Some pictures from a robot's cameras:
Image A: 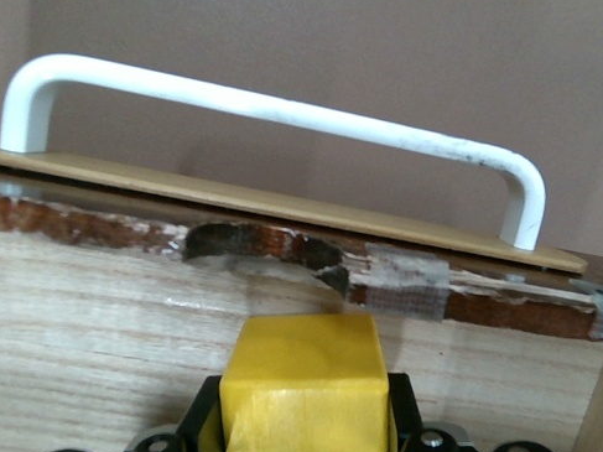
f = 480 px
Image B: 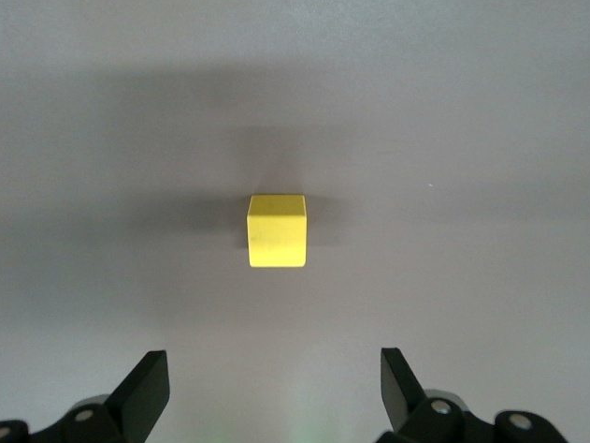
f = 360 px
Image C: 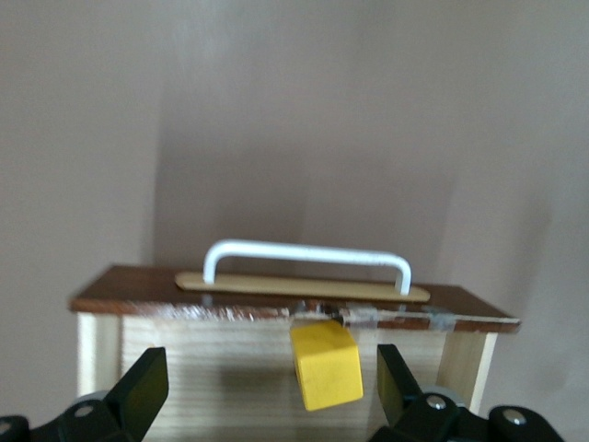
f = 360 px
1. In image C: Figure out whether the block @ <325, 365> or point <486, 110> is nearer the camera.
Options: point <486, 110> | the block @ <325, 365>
the block @ <325, 365>
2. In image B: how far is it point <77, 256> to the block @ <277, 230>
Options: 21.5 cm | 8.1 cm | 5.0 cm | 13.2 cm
21.5 cm
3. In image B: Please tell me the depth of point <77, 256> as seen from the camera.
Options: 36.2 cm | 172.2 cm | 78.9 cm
36.2 cm
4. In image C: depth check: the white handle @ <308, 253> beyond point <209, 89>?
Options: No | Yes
No
